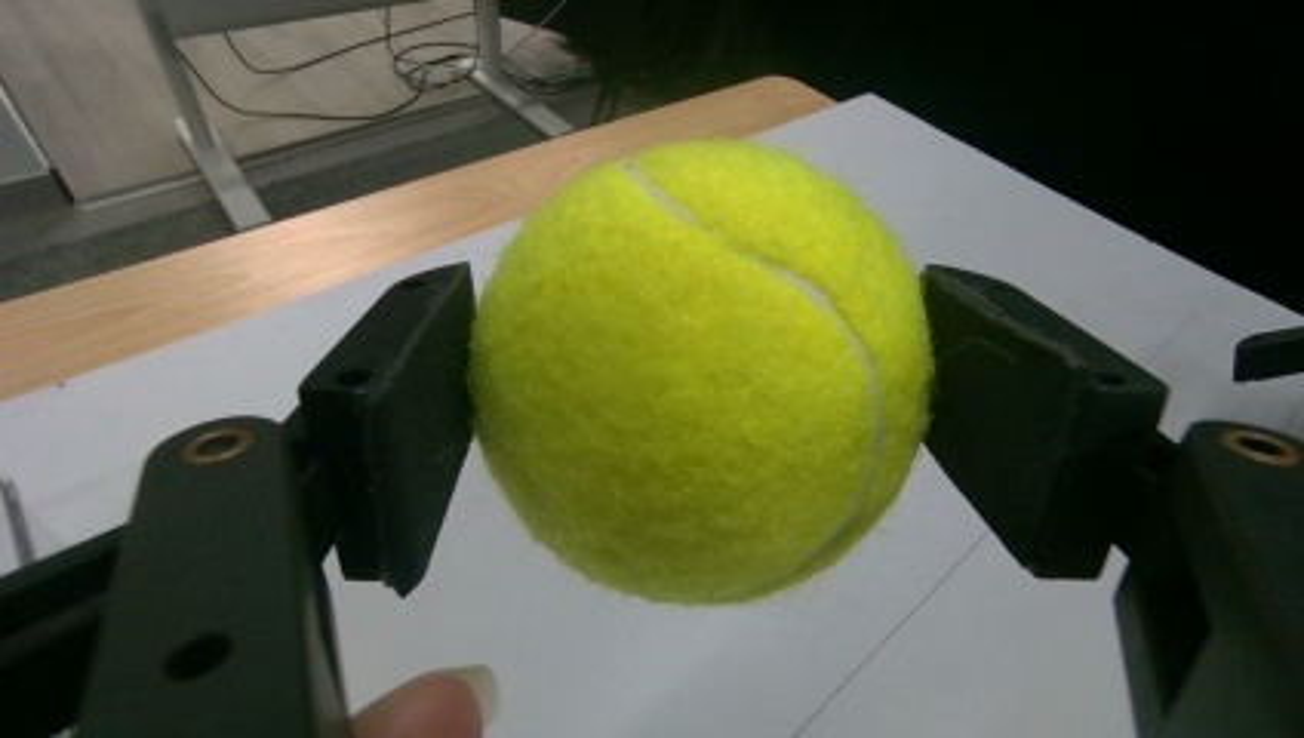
1. Am I right that the tennis ball is wider than 4.3 centimetres?
yes
